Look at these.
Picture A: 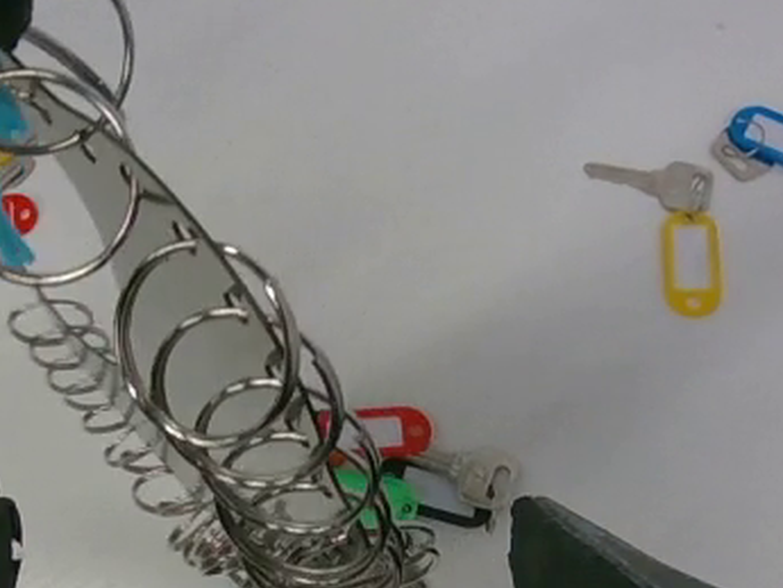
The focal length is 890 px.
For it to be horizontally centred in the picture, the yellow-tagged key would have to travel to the left.
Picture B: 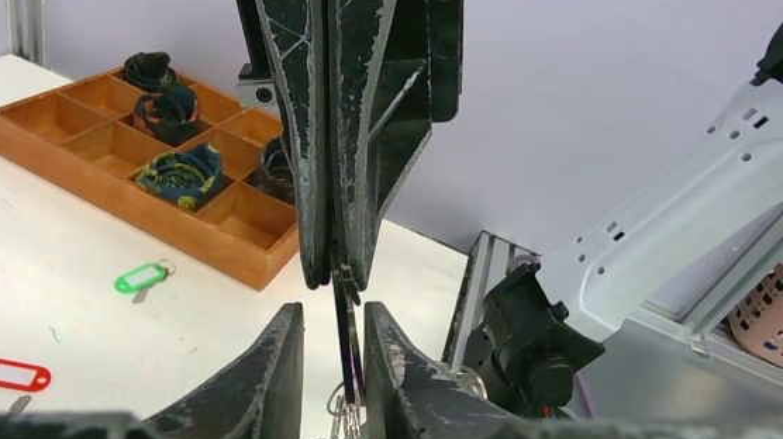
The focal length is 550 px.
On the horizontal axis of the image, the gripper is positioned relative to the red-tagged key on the right.
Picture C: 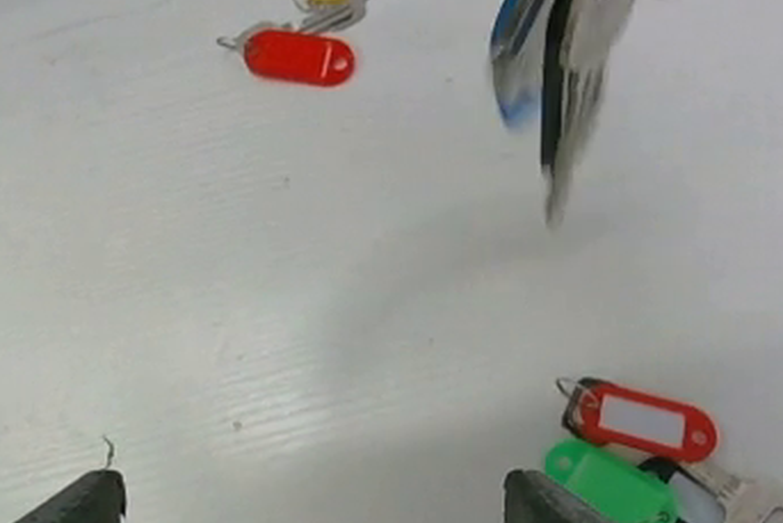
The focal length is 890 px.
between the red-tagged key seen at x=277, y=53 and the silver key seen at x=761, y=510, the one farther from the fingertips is the red-tagged key.
